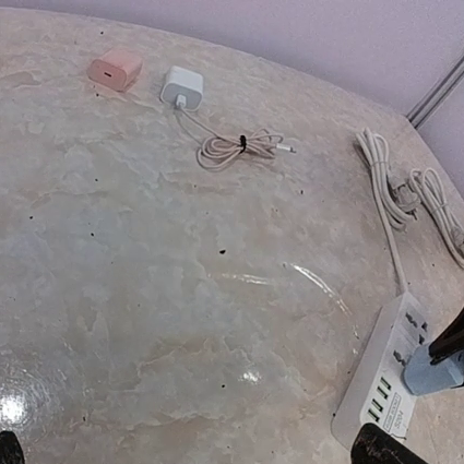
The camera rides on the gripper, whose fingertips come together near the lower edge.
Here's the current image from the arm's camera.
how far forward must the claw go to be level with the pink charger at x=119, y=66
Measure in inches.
Approx. 13.3 inches
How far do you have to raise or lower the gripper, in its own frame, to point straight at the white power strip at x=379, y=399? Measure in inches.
4.2 inches down
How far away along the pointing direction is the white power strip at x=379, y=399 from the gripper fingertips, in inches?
Approx. 4.4 inches
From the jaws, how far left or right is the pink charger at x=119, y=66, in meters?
0.062 meters left
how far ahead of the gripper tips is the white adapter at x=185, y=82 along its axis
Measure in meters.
Approx. 0.357 meters
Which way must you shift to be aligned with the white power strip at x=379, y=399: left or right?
Right
